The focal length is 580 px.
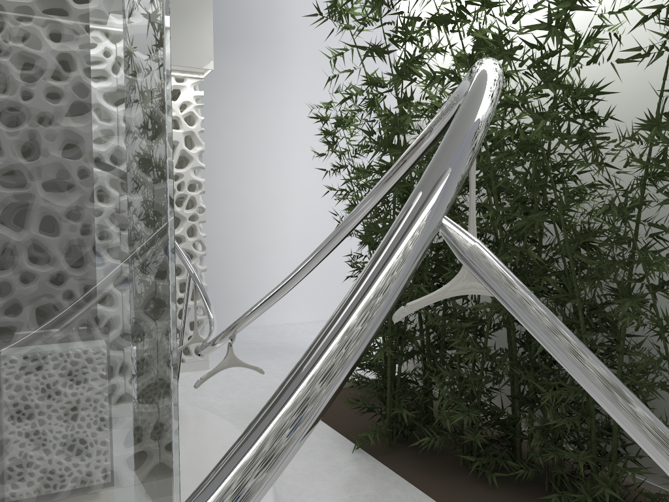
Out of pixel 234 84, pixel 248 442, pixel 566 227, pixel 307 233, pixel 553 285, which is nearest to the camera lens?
pixel 248 442

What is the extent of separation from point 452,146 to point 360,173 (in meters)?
3.60

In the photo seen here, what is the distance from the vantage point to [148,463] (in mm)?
1481

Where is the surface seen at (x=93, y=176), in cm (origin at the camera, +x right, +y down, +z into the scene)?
(-58, -18, 140)

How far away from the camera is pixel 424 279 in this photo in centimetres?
401

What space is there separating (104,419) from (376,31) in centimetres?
925

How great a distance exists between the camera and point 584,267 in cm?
329

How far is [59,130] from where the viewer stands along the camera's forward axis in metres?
1.36

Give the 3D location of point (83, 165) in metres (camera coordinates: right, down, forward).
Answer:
(-0.60, -0.20, 1.38)

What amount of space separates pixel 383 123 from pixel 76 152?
11.1ft

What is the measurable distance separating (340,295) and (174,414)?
8050mm

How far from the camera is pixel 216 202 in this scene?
8.55 m

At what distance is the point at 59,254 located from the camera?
4.50ft

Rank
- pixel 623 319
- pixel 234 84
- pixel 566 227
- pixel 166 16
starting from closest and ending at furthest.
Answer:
pixel 166 16, pixel 623 319, pixel 566 227, pixel 234 84

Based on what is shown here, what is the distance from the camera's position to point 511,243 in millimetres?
3483

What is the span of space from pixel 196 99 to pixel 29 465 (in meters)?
5.39

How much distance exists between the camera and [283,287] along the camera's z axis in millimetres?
2714

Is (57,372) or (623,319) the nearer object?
(57,372)

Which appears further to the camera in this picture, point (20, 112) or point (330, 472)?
point (330, 472)

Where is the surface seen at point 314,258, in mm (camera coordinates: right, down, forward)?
(-88, 33, 2555)

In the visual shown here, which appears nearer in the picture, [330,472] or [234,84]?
[330,472]

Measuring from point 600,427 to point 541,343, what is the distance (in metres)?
2.89

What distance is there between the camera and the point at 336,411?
5003 mm
